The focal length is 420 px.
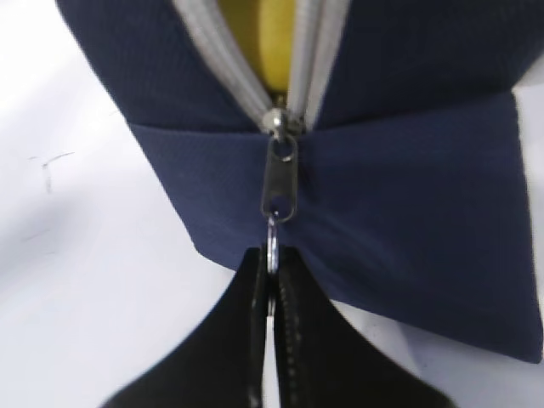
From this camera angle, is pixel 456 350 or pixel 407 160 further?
pixel 456 350

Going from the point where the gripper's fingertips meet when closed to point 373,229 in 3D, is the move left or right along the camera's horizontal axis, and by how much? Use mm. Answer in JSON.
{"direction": "right", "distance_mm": 31}

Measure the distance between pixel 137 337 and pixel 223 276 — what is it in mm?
48

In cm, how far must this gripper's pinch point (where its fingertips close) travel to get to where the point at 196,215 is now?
4.2

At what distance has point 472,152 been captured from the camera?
9.9 cm

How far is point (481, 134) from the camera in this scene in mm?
97

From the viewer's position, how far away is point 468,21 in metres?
0.075

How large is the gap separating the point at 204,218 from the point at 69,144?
192mm

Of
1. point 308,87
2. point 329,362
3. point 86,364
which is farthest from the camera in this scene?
point 86,364

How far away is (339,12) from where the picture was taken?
0.075 m

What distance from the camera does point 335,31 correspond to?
78 millimetres

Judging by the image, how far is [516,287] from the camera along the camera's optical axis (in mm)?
123

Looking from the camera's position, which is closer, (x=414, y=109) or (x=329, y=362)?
(x=329, y=362)

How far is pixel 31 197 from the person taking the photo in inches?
10.49

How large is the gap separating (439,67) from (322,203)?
0.165 feet

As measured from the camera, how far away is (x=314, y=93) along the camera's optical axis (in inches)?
3.67

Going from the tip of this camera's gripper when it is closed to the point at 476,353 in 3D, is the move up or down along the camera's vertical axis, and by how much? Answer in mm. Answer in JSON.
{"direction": "down", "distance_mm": 37}

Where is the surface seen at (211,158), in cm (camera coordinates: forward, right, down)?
(11.8, -1.8, -0.8)

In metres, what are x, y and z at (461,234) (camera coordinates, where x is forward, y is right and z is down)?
(0.115, 0.052, 0.013)

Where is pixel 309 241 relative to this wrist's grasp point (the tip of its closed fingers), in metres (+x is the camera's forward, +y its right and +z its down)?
(0.014, 0.013, -0.008)

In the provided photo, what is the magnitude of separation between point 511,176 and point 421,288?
0.049m

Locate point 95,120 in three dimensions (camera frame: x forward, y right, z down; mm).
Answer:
(307, -130, -50)

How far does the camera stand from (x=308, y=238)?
13.4 cm

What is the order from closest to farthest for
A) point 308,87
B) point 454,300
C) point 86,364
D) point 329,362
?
point 329,362 < point 308,87 < point 454,300 < point 86,364

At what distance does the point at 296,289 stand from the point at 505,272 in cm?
6.7

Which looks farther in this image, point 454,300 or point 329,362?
point 454,300
